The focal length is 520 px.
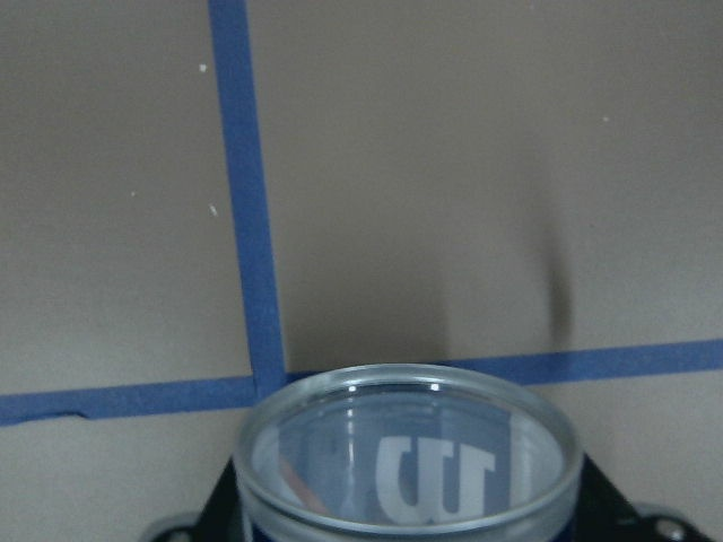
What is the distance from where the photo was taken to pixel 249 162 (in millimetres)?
149

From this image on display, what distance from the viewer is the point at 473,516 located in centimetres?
13.0

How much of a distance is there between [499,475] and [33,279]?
14.3 centimetres

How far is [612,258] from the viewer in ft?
0.514

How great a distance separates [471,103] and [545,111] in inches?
0.84

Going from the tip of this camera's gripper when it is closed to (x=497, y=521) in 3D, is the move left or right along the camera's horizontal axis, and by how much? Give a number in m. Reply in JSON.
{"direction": "right", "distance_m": 0.020}

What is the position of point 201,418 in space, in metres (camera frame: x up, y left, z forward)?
(-0.044, 0.049, 0.160)

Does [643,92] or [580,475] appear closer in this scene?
[580,475]

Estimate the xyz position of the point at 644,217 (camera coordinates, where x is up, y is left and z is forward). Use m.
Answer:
(0.016, -0.083, 0.155)

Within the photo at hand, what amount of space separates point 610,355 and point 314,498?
0.098m

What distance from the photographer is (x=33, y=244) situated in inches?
5.90

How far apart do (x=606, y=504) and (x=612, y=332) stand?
2.42 inches

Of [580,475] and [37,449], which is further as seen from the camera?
[37,449]

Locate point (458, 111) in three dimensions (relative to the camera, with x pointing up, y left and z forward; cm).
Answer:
(4.6, -2.7, 14.8)

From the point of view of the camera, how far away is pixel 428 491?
0.460ft

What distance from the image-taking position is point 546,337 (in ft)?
0.525

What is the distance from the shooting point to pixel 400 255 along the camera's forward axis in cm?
15.4

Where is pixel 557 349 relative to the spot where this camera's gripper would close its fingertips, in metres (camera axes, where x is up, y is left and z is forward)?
(0.034, -0.047, 0.000)

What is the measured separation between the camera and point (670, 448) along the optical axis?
6.59 inches

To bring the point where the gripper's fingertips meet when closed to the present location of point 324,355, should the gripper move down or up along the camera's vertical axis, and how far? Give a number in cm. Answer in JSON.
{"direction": "up", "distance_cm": 3.3}

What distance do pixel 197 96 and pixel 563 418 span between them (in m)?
0.139

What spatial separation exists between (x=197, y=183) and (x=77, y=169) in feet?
0.110

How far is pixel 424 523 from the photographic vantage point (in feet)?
0.444

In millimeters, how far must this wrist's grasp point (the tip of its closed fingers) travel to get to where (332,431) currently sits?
29
